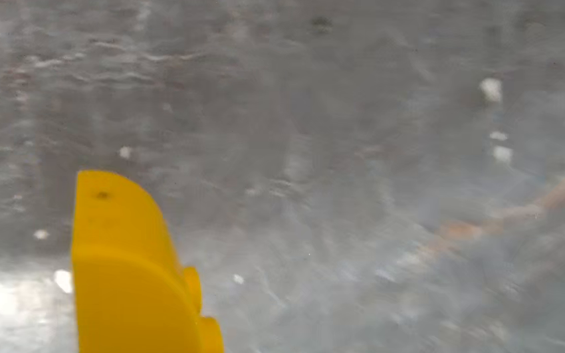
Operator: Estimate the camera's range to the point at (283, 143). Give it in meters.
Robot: 0.14 m.
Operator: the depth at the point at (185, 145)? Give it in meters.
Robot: 0.12 m.
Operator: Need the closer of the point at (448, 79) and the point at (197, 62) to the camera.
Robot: The point at (197, 62).
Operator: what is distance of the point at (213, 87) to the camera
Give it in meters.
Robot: 0.12 m.
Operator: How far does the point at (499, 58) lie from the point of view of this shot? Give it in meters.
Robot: 0.17 m.
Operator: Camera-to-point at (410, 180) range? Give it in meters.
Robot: 0.17 m.
